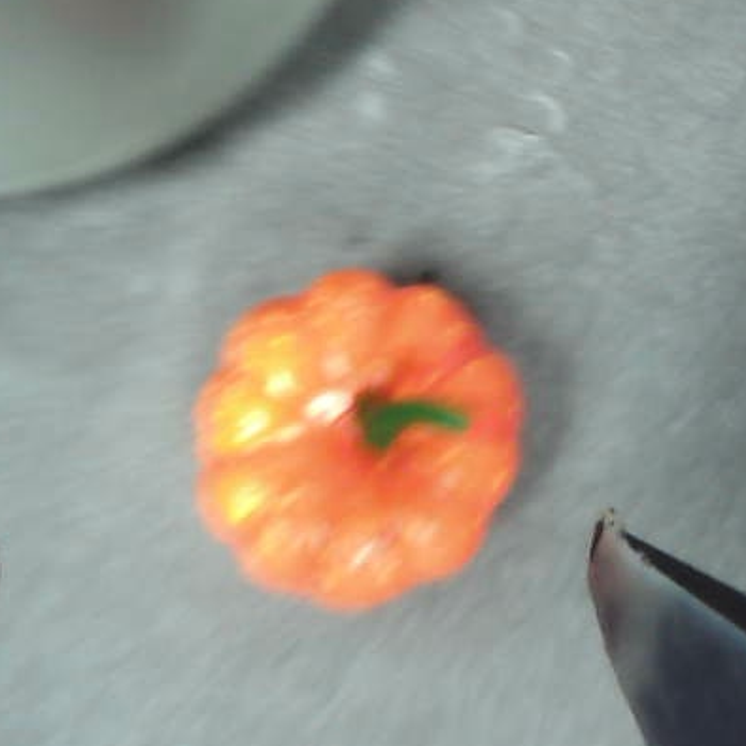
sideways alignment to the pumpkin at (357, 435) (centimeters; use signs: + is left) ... -1.4
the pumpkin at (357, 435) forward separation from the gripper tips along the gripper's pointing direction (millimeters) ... 61
